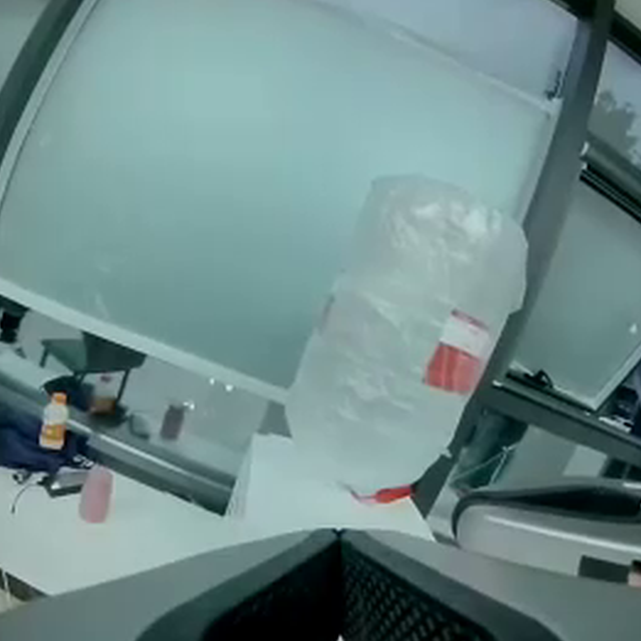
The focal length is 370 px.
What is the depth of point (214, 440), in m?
1.211
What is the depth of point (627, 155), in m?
1.058
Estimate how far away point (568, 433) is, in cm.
111.4
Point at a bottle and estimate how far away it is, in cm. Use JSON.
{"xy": [426, 295], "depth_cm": 43.8}
